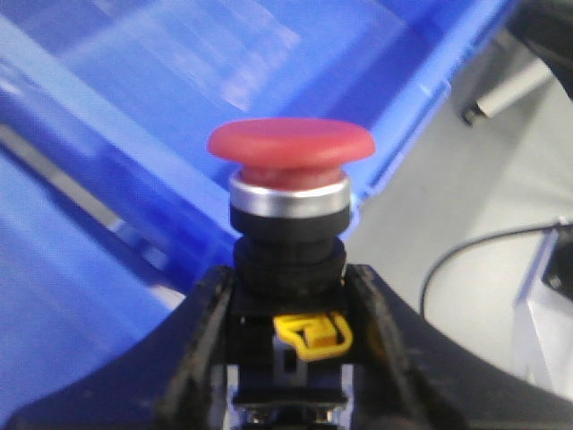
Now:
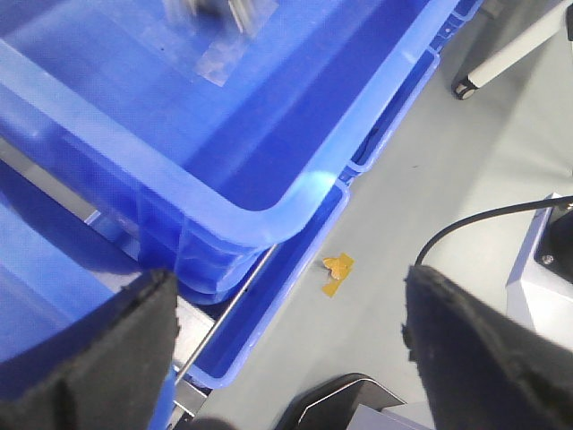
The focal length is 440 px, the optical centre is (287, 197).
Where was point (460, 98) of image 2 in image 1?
[469, 124]
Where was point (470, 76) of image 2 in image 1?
[479, 103]
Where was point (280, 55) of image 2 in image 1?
[299, 83]
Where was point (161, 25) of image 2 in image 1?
[190, 53]
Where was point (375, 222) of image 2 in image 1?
[384, 244]
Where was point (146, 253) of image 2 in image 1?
[173, 264]
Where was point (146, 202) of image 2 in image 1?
[181, 216]
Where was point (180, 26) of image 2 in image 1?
[208, 55]
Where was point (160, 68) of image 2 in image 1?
[188, 93]
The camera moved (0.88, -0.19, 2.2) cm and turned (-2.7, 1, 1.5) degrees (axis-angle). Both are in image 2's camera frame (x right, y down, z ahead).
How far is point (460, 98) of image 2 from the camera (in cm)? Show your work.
Match in image 1: (469, 124)
Lens distortion: small
Without the rotation = (469, 124) rotated by (2.7, -1, -1.5) degrees = (459, 98)
Disparity in x = 459 - 460 = -1 px, too small to triangulate
Depth ≈ 176.4 cm
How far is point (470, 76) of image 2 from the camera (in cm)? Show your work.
Match in image 1: (479, 103)
Lens distortion: small
Without the rotation = (479, 103) rotated by (2.7, -1, -1.5) degrees = (469, 77)
Disparity in x = 469 - 470 = -1 px, too small to triangulate
Depth ≈ 176.9 cm
